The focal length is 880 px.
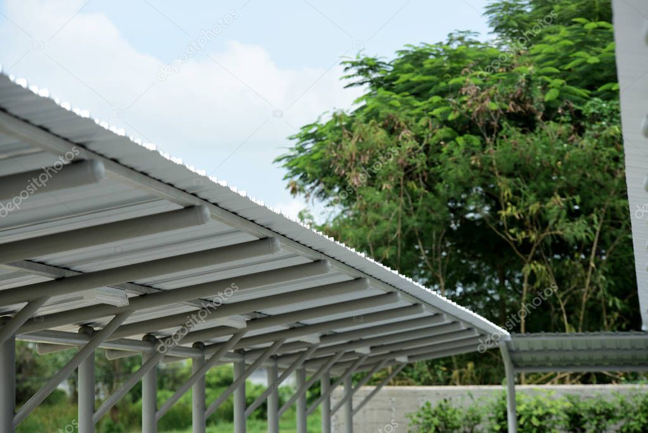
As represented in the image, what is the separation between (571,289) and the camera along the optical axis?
55.9 ft

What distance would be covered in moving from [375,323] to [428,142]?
10423mm

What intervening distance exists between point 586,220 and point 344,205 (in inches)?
208

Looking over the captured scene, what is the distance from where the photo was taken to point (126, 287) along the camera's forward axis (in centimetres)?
556

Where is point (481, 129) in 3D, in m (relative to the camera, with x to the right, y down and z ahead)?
(3.36, -1.86, 18.62)

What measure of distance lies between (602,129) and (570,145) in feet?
2.48

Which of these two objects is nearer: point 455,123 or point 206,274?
point 206,274

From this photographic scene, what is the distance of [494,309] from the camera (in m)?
18.6

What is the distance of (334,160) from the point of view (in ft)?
61.4

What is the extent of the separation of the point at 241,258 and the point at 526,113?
15.0 meters

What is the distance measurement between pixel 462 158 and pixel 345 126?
3.43 m

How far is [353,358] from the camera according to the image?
39.2 ft

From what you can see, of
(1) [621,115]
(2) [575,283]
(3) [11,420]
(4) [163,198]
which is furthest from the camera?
(2) [575,283]

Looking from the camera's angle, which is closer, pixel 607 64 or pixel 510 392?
pixel 510 392

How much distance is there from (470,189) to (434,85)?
124 inches

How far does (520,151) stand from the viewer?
17531 mm

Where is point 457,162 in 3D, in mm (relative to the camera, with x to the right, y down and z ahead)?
(2777, -1119, 18188)

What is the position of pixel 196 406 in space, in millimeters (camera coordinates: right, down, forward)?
(-1170, 1741, 8047)

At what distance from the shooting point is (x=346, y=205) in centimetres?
1964

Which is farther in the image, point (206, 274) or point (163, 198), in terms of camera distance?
point (206, 274)

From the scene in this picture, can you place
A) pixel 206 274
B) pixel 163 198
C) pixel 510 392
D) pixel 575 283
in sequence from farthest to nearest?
1. pixel 575 283
2. pixel 510 392
3. pixel 206 274
4. pixel 163 198

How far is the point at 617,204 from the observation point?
1692cm

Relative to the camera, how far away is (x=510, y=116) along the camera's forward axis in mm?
19297
